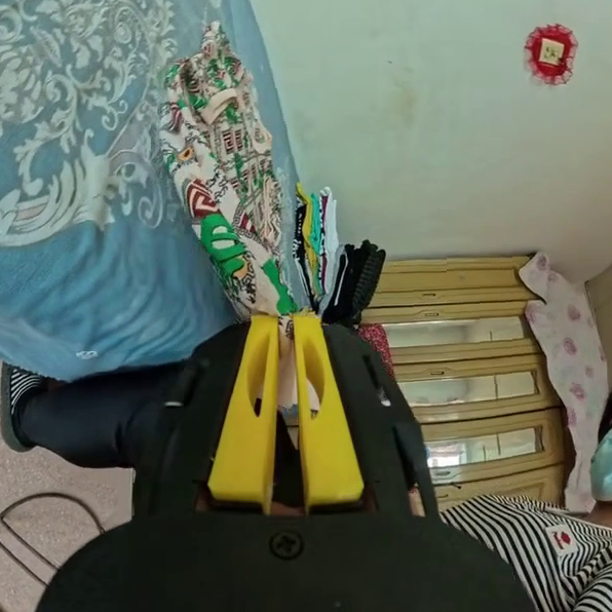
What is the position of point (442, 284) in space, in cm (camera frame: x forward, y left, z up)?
(217.4, -108.6, 17.9)

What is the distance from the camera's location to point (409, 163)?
147.9 cm

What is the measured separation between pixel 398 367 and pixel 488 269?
115.0 cm

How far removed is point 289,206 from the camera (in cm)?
124.2

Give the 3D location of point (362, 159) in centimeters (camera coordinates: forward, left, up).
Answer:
(146.5, -31.7, 80.0)

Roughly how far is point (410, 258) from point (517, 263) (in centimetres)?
97.5

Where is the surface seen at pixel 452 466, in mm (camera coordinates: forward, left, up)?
(1659, -1031, -1079)

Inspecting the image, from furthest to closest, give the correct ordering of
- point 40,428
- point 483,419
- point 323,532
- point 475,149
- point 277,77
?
point 483,419 → point 475,149 → point 277,77 → point 40,428 → point 323,532

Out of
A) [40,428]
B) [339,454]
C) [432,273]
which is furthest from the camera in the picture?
[432,273]

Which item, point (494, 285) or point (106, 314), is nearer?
point (106, 314)

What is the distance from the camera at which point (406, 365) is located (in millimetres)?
2005

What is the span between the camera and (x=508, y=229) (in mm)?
1873

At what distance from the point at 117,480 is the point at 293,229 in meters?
1.28

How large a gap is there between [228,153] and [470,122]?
1315mm

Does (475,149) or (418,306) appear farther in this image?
(418,306)

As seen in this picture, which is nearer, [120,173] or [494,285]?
[120,173]

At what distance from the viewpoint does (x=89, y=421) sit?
31.8 centimetres

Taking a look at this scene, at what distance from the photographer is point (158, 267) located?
0.31m

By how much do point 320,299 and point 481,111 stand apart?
1.33 meters

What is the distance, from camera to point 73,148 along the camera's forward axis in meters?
0.18

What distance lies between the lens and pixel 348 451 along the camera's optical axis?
0.07 meters

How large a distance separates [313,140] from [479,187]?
106.0 cm

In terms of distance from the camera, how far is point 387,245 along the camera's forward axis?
7.293 feet
